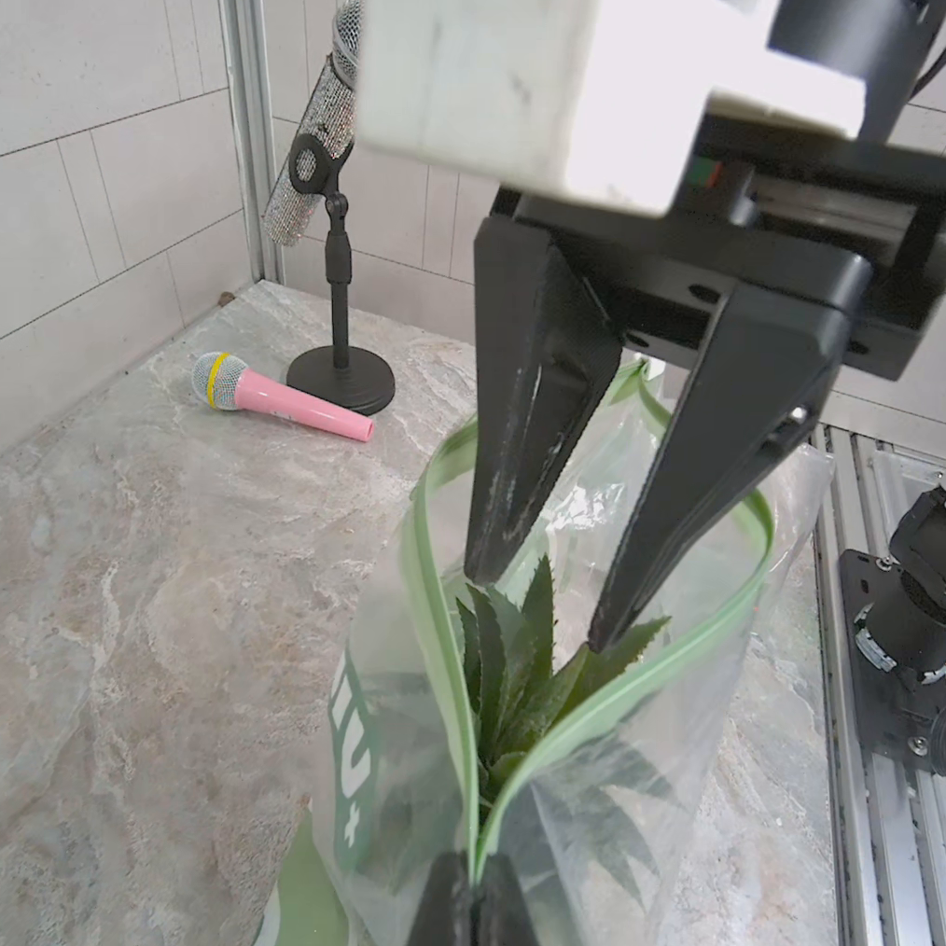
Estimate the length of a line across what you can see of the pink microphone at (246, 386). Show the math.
Physical size ≈ 13.9 cm
Edges: (192, 374), (340, 407)
Apparent size = sqrt((340 - 192)^2 + (407 - 374)^2) = 152 px
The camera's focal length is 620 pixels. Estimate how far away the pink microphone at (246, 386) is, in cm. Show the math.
Depth = focal length * physical size / apparent size = 620 * 13.9 / 152 = 56.7 cm
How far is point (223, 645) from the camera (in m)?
0.444
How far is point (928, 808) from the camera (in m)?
0.426
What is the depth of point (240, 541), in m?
0.510
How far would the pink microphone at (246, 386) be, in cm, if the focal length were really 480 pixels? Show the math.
Depth = focal length * physical size / apparent size = 480 * 13.9 / 152 = 43.9 cm
